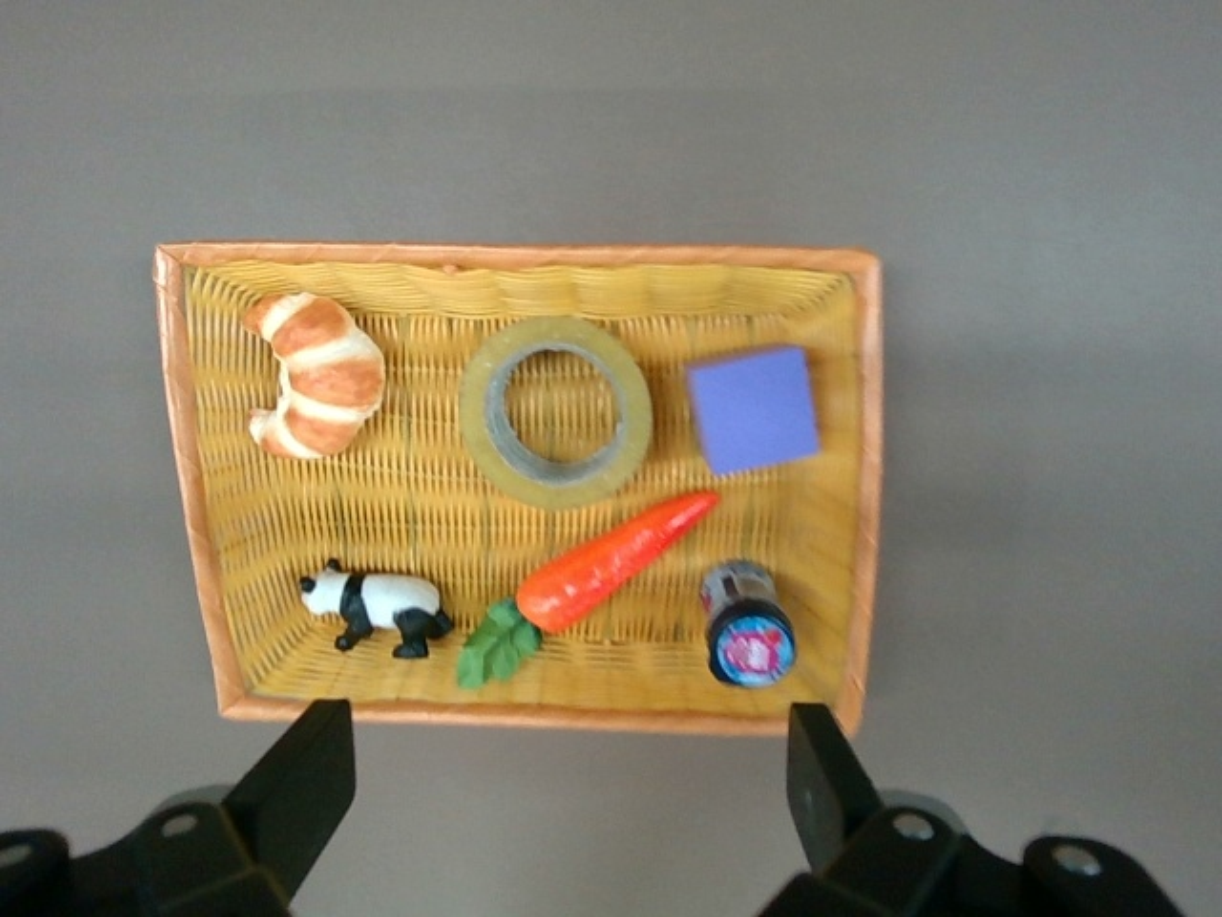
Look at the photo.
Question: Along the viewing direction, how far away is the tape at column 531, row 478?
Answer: 43.3 centimetres or so.

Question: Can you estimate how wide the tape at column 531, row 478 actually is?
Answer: 10.9 centimetres

